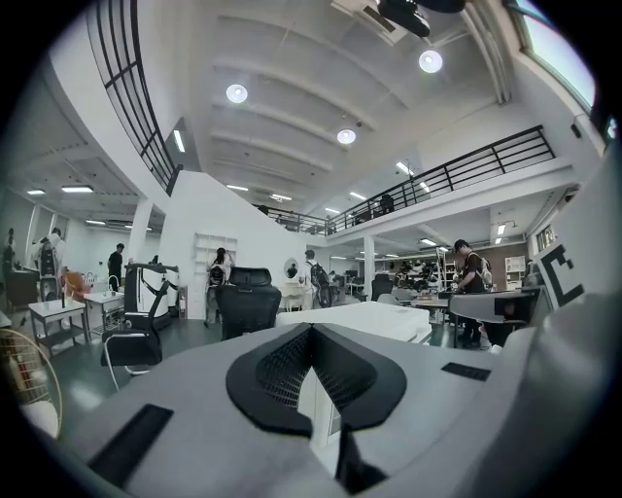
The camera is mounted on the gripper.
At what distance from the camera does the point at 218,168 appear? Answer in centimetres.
622.3 centimetres.
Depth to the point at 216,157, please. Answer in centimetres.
548.4 centimetres.
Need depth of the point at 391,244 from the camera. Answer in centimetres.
626.7 centimetres.
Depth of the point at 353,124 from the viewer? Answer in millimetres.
4330 millimetres.
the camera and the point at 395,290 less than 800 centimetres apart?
Yes.
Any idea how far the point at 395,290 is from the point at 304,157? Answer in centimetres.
629.0 centimetres.
